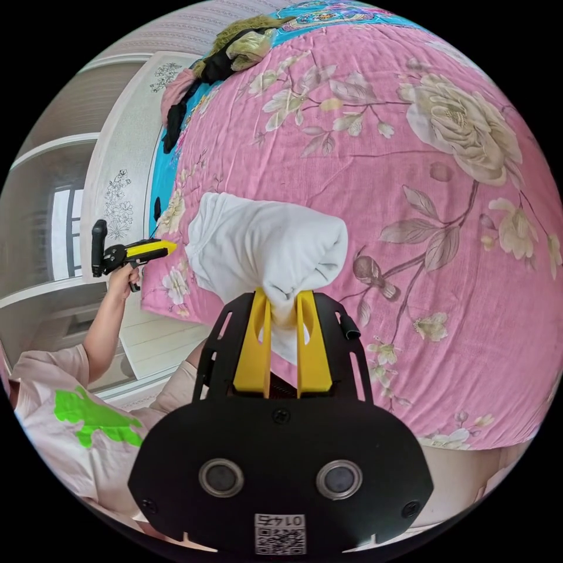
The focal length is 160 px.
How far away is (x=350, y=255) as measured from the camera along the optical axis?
6.72 inches

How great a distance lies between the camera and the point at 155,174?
690 millimetres

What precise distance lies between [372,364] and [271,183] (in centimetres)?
29.3

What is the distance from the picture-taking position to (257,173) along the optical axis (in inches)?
9.36

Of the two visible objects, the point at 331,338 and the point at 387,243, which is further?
the point at 387,243

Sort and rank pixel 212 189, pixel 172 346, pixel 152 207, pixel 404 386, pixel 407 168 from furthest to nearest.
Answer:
pixel 172 346 → pixel 152 207 → pixel 212 189 → pixel 404 386 → pixel 407 168

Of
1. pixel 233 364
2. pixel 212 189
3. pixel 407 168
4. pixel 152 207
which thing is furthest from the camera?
pixel 152 207

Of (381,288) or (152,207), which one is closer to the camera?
(381,288)

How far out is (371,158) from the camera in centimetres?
13.8

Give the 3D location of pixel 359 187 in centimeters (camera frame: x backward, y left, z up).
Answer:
(-15.5, -8.7, 11.4)

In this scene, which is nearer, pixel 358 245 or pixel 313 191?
pixel 358 245

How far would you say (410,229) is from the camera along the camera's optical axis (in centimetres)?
12.8

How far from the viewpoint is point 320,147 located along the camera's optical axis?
17.2 centimetres

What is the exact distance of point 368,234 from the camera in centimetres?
15.7

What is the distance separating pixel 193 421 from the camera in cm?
3.9

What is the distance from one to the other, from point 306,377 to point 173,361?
1.810 meters

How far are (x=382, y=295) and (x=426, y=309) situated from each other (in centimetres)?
5.2

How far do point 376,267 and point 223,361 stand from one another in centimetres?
16.4

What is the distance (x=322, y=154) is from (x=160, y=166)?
3.549 ft

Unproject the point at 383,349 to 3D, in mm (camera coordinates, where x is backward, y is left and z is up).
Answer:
(-165, -119, -73)

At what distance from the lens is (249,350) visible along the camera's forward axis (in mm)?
73

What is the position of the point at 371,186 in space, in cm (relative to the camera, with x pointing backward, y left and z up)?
(-14.6, -9.8, 11.3)

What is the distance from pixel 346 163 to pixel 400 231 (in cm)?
10.6
